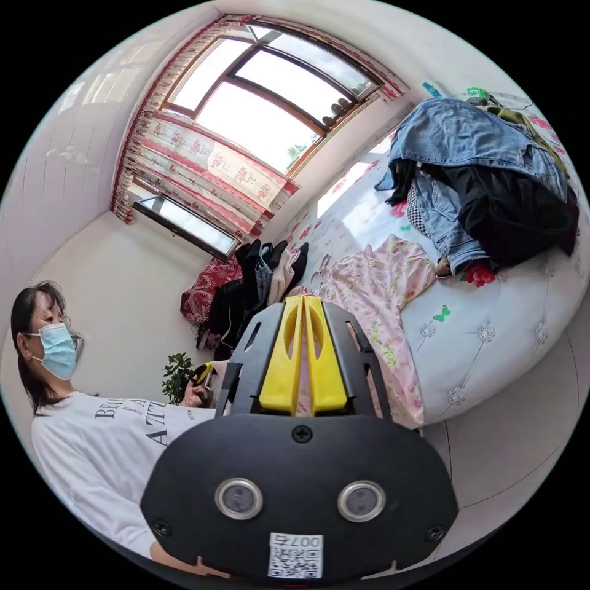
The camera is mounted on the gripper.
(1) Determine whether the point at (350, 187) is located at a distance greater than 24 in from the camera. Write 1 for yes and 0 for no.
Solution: 1
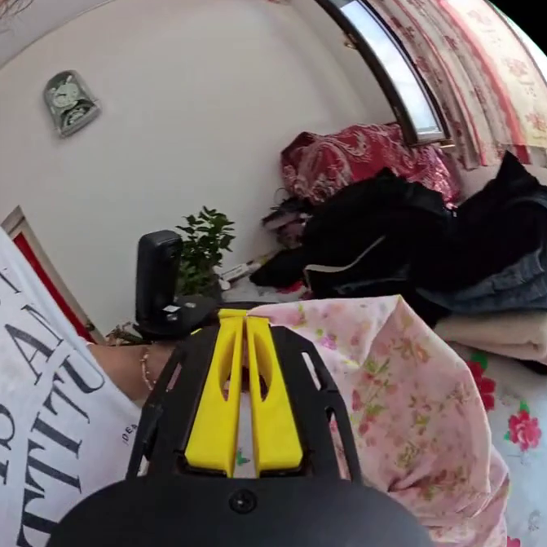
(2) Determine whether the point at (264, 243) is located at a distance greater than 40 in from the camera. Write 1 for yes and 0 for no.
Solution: 1
